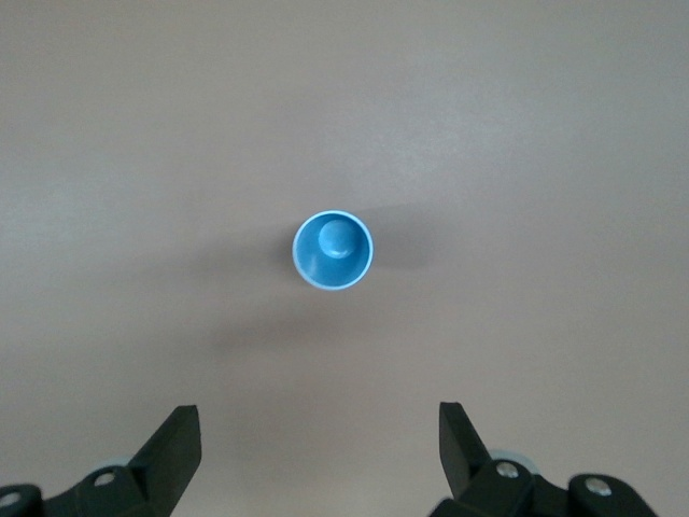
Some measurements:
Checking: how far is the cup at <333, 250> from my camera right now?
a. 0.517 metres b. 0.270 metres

a

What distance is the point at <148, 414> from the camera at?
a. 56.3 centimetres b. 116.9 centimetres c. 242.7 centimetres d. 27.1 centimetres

a

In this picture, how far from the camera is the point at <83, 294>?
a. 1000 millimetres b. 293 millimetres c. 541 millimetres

c

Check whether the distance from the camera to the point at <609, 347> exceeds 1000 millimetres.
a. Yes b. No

b

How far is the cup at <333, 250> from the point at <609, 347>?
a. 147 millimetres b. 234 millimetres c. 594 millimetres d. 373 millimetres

d

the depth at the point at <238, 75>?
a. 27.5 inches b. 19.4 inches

b

